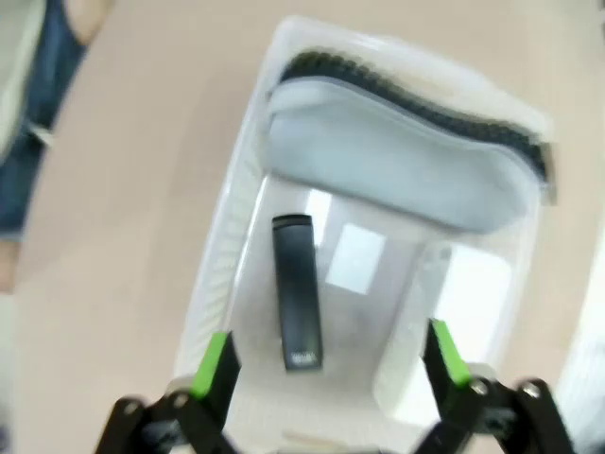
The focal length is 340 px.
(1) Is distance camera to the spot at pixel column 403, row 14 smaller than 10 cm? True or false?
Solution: False.
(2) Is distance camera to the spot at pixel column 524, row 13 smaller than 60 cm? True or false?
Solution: True.
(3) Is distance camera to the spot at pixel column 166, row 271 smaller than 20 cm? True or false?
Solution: False.
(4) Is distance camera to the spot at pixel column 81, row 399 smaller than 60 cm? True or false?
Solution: True.
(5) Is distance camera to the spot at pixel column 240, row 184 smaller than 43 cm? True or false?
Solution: True.
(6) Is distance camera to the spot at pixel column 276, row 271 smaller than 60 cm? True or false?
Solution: True.
